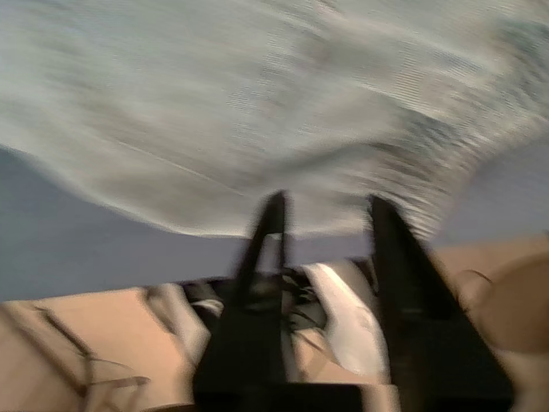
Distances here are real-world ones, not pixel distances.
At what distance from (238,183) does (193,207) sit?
4.3 cm

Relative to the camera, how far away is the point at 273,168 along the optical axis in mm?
242

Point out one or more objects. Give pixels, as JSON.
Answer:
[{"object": "shorts", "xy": [271, 103]}]

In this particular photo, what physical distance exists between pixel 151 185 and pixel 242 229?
7.3 centimetres

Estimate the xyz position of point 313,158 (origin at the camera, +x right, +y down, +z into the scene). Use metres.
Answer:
(0.025, -0.030, 0.231)

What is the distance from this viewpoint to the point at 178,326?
0.947 m

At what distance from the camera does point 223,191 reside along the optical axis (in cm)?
26.2

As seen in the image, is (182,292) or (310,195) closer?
(310,195)

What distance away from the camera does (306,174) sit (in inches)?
9.46

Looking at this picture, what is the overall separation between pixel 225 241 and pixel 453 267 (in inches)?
35.28

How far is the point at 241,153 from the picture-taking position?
9.46 inches

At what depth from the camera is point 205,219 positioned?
27.9cm

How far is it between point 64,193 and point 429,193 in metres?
0.273

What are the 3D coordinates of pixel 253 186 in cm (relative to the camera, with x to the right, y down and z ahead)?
(-1.4, -1.3, 25.5)

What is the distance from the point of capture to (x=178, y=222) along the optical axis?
0.285m

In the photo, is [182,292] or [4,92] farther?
[182,292]

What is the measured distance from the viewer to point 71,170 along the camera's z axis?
0.279 metres
